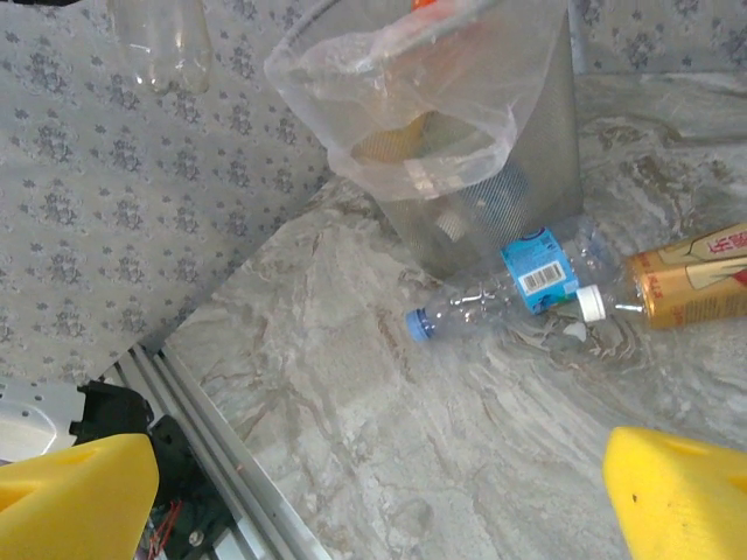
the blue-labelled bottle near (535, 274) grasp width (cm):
5.8
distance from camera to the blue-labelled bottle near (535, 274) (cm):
40.3
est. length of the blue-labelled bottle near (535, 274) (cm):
19.9
